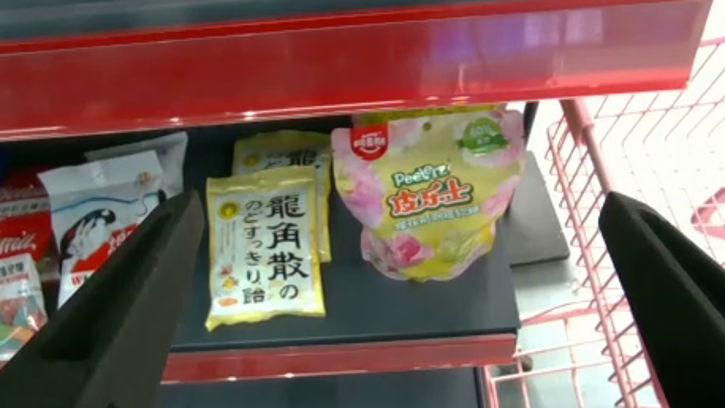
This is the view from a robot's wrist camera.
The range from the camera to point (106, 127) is 21.7 cm.
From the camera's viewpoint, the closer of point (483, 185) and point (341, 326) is point (483, 185).
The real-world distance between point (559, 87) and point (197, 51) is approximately 14.4 cm.
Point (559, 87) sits 21.3 cm from the camera.
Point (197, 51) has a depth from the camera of 20.2 cm.
